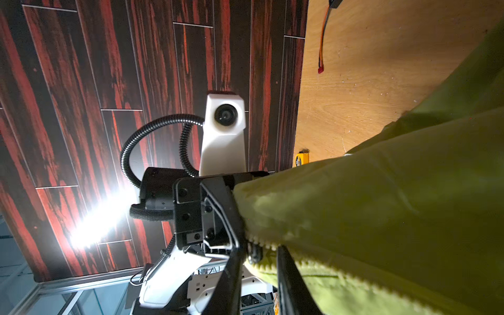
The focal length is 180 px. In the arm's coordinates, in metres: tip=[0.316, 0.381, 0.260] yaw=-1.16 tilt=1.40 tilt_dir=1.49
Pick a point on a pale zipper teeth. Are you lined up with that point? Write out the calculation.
Pale zipper teeth: pixel (272, 247)
Going straight down, the gripper lands at: (254, 256)
Offset right in the image ≈ -0.005 m, ignoring height (the point only appears right of the landing spot because of the viewpoint)
Offset up in the image ≈ 0.002 m
Image right, in the arm's axes = (cos(yaw), sin(yaw)) = (cos(-1.16), sin(-1.16)) = (0.399, -0.917)
Image up, in the arm's axes = (-sin(yaw), cos(yaw)) = (0.917, 0.399)
Move = offset right × image right + offset up × image up = -0.005 × (0.399, -0.917) + 0.002 × (0.917, 0.399) = (0.000, 0.005) m
Target = tip + move = (0.316, 0.381) + (0.000, 0.005) = (0.316, 0.386) m
Distance to move = √(0.000² + 0.005²) = 0.005 m
Lined up (within 0.02 m)? 0.005 < 0.02, so yes
